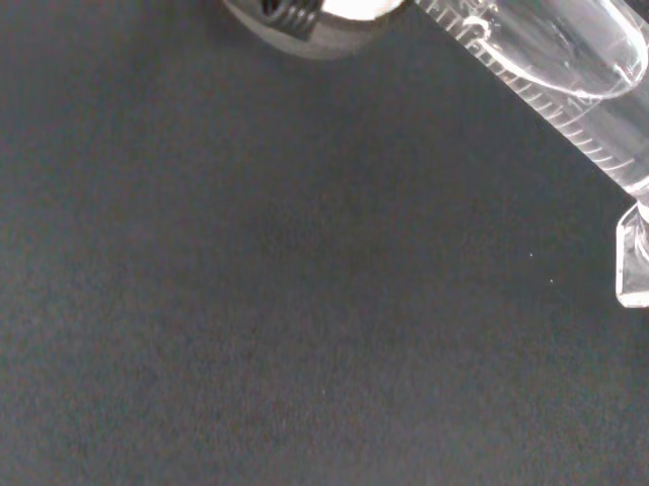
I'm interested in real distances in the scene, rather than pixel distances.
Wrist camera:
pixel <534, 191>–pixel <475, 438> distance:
10.5 cm.
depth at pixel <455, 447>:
25.8 cm.
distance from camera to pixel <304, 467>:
27.1 cm.
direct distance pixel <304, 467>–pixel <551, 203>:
15.3 cm.
